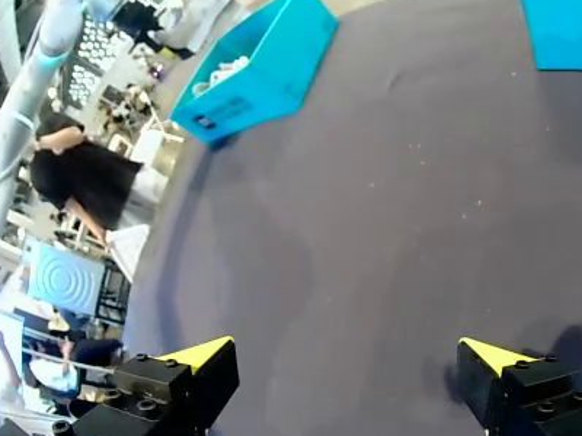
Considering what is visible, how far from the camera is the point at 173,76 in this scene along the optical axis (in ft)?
18.369

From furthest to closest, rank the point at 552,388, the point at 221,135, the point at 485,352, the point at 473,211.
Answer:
1. the point at 221,135
2. the point at 473,211
3. the point at 485,352
4. the point at 552,388

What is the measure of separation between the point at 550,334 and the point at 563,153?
0.182 meters

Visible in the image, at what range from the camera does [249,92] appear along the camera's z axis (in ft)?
1.776

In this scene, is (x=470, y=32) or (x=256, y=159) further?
(x=256, y=159)

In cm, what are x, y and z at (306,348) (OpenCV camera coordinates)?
(1.4, 15.6, 34.5)

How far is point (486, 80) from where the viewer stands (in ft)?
0.994

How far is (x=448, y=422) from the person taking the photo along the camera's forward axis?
0.664 ft

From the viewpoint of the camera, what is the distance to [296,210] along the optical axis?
1.477ft

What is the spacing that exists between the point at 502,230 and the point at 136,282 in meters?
0.961

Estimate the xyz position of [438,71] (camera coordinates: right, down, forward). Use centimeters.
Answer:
(20.0, -21.3, 36.3)

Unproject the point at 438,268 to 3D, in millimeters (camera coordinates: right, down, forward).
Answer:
(143, 49, 271)

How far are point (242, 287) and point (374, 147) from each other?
11.37 inches

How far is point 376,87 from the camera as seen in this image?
436mm

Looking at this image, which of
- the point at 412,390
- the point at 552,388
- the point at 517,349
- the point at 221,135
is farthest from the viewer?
the point at 221,135

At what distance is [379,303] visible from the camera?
30.3 cm

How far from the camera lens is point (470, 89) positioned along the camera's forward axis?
1.036ft

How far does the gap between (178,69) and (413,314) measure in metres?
6.832

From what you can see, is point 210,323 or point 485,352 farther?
point 210,323

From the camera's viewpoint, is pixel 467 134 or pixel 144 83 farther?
pixel 144 83

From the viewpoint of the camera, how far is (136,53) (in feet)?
18.569

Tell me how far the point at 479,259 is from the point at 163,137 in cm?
205.3

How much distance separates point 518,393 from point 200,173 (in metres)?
0.795
